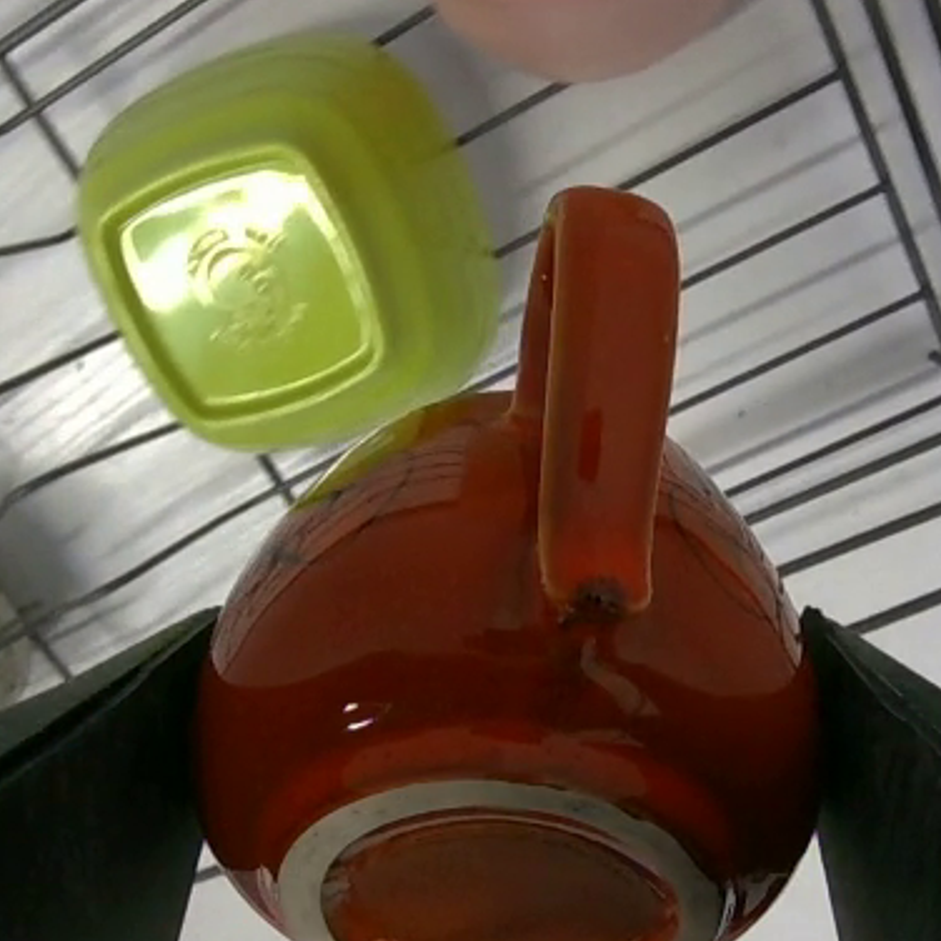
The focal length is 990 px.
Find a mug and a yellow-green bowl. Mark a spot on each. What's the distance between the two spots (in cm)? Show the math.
Mug: at (509, 712), depth: about 10.1 cm
Yellow-green bowl: at (286, 236), depth: about 21.9 cm
Difference across the image: about 9.9 cm
Depth difference = 21.9 - 10.1 = 11.8 cm
Straight-line distance = sqrt(difference across the image^2 + depth difference^2) = sqrt(9.9^2 + 11.8^2) = 15.4 cm
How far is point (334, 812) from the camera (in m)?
0.106
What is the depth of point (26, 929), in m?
0.090
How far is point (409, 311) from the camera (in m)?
0.230
